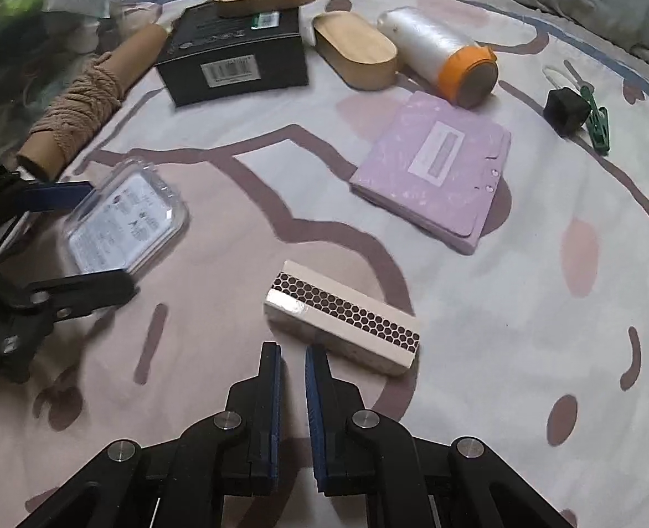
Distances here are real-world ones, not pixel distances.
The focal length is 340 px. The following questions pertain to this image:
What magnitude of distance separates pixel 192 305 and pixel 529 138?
0.21 m

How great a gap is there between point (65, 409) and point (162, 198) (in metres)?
0.12

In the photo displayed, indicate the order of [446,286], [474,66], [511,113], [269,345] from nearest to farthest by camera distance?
[269,345], [446,286], [474,66], [511,113]

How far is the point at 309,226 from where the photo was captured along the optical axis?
155mm

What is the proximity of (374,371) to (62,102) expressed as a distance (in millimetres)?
296

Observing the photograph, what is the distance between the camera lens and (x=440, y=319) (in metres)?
0.13

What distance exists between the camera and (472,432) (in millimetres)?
110

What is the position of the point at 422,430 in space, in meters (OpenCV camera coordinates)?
(0.037, 0.061, 0.112)

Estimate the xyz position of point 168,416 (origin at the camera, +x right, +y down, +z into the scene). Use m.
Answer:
(-0.061, 0.061, 0.116)

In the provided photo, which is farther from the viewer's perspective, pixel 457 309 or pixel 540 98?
pixel 540 98

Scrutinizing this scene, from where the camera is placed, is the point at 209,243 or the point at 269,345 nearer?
the point at 269,345

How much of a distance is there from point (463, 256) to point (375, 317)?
0.189 feet

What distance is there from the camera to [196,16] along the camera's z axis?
0.20 m

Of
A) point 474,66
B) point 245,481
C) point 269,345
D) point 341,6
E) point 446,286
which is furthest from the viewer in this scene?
point 341,6

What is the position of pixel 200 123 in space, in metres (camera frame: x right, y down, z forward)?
(-0.081, -0.094, 0.202)

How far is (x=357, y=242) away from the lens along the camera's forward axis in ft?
0.49

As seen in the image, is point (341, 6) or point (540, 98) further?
point (341, 6)

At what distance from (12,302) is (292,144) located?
0.16 m

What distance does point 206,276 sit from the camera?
146 millimetres

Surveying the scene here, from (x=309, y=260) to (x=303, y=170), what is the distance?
53mm

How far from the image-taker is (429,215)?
0.486 ft

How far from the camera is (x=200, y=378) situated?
0.12 meters

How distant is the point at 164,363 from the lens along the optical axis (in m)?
0.13
